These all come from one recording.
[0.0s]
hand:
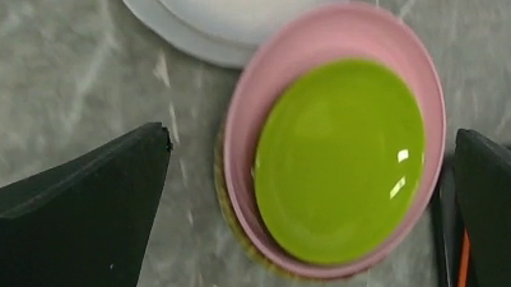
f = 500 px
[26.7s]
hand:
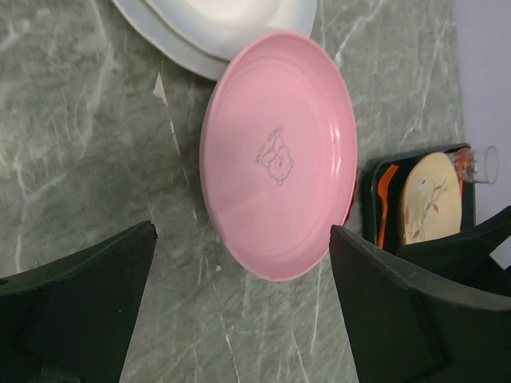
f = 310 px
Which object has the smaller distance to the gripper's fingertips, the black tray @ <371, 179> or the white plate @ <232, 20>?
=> The white plate.
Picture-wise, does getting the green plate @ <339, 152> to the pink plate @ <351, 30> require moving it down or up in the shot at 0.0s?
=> Up.
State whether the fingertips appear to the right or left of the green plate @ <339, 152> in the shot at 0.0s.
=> Left.
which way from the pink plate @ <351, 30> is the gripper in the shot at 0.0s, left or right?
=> Left.
